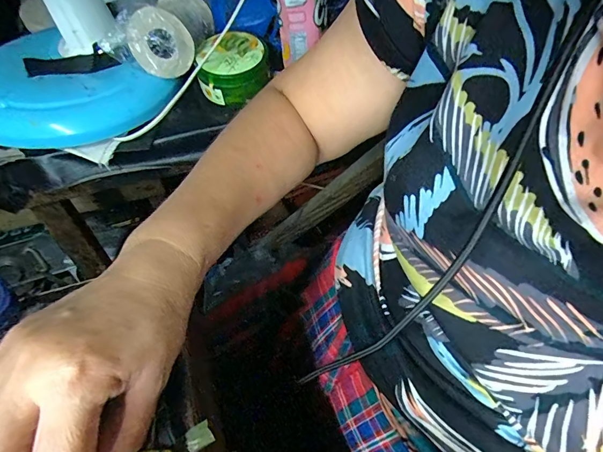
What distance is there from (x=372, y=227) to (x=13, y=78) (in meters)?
0.517

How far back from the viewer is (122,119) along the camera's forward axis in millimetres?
496

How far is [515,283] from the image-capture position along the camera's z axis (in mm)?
195

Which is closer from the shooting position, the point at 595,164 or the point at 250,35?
the point at 595,164

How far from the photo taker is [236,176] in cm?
27.5

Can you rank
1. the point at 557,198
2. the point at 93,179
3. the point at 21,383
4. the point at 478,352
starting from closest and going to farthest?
the point at 21,383 < the point at 557,198 < the point at 478,352 < the point at 93,179

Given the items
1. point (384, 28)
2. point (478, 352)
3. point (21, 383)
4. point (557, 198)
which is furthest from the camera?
point (384, 28)

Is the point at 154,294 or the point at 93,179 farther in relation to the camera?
the point at 93,179

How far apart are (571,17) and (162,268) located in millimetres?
228

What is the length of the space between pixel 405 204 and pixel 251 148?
0.128 meters

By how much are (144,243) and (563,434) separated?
0.237 m

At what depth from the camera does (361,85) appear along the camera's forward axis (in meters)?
0.279

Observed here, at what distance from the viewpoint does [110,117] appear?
49.0cm

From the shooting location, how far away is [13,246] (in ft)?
2.596

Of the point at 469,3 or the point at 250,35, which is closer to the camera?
the point at 469,3

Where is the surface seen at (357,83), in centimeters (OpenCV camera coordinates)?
(4.2, -10.7, 28.0)

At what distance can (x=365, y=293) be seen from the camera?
0.281 m

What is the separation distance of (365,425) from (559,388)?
152 millimetres

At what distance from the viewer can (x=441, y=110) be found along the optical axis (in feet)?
0.688

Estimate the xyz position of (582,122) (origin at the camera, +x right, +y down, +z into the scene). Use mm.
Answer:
(125, -46, 166)

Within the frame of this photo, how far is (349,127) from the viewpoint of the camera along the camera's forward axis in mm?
309

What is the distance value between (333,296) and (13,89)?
1.612 ft

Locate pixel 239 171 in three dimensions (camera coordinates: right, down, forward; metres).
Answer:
(-0.046, -0.040, 0.277)
